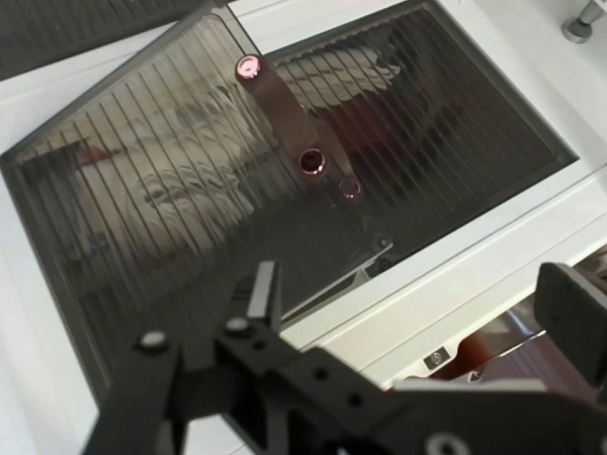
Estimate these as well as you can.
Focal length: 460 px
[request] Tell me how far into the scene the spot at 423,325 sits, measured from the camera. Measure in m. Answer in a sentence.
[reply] The distance between the camera and the spot at 423,325 comes out to 0.326 metres.
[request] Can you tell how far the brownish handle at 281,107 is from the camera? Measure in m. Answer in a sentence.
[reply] Seen from the camera, the brownish handle at 281,107 lies at a depth of 0.378 metres.
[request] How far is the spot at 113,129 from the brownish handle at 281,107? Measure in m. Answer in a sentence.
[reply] The straight-line distance between the spot at 113,129 and the brownish handle at 281,107 is 0.132 metres.
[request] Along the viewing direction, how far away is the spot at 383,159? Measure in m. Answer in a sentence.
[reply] Measured from the camera, the spot at 383,159 is 0.384 metres away.
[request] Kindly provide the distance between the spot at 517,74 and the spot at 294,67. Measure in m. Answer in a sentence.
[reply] The spot at 294,67 lies at a distance from the spot at 517,74 of about 0.195 metres.
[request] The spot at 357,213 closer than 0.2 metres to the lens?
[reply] No
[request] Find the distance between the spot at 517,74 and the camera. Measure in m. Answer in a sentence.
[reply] The spot at 517,74 lies at roughly 0.401 metres from the camera.
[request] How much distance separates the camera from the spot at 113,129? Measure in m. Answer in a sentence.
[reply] The range from the camera to the spot at 113,129 is 0.367 metres.
